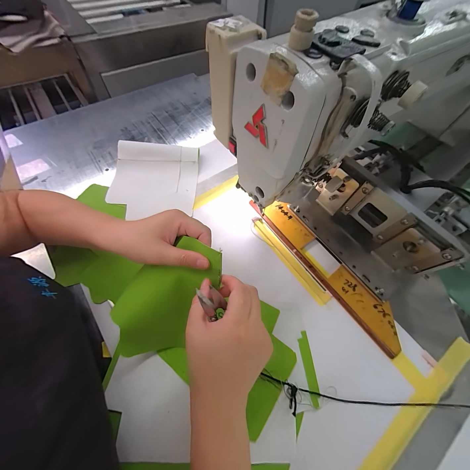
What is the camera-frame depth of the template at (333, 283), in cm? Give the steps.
Edges: (260, 213), (401, 348)
Physical size across the line of sight ≈ 34.5 cm
Size in pixels = √((401 - 260)² + (348 - 213)²) = 195 px
Focal length ≈ 200 px
Distance from the camera = focal length × physical size / size in pixels = 200 × 34.5 / 195 = 35.4 cm
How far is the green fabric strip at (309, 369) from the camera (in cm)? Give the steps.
Edges: (301, 331), (318, 408)
Physical size across the line of sight ≈ 11.1 cm
Size in pixels = √((318 - 301)² + (408 - 331)²) = 79 px
Distance from the camera = focal length × physical size / size in pixels = 200 × 11.1 / 79 = 28.1 cm
